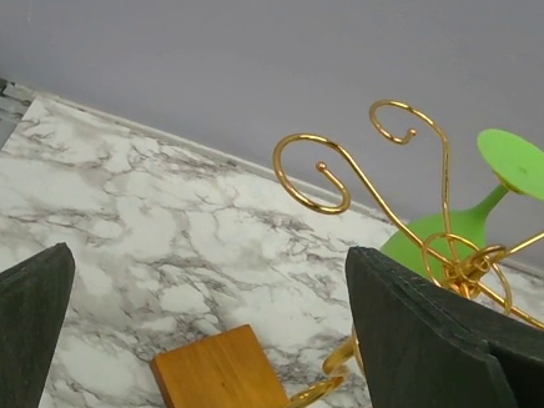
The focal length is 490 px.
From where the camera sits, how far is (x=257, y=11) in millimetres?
600

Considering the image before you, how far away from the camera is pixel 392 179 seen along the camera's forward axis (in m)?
0.796

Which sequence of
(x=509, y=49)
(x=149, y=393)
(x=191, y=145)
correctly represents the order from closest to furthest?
(x=149, y=393), (x=509, y=49), (x=191, y=145)

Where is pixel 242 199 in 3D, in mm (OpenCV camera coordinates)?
(-44, -7, 712)

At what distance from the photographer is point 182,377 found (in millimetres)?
482

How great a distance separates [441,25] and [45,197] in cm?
52.3

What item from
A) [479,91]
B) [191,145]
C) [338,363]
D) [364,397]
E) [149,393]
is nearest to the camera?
[338,363]

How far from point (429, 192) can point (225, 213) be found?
0.351m

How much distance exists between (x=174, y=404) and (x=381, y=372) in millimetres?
393

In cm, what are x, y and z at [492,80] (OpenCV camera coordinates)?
(28.8, -16.2, 66.1)

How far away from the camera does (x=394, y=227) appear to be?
0.826 metres

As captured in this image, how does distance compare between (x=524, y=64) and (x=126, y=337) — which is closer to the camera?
(x=126, y=337)

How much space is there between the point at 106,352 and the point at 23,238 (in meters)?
0.159

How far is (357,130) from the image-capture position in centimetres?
72.8

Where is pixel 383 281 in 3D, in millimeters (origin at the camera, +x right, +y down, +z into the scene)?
(26, 18, 117)

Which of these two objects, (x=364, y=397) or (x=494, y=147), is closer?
(x=494, y=147)

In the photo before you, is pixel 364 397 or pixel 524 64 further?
pixel 524 64

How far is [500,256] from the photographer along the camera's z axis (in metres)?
0.272

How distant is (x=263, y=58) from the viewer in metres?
0.646

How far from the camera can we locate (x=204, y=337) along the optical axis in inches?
21.37

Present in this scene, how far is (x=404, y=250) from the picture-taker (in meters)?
0.398

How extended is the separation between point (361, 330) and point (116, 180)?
54.9 centimetres

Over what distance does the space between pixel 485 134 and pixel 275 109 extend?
1.257 ft
